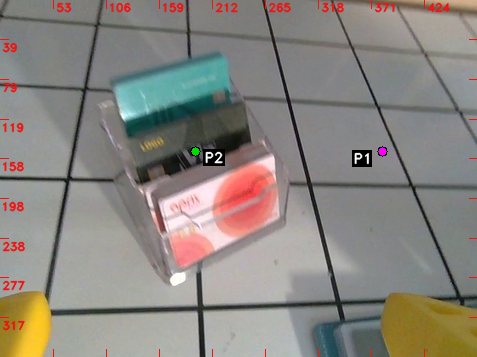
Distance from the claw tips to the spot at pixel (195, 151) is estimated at 15.4 centimetres.
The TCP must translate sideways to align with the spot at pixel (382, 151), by 16.4 centimetres to the right.
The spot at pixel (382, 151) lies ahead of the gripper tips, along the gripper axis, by 23.8 centimetres.
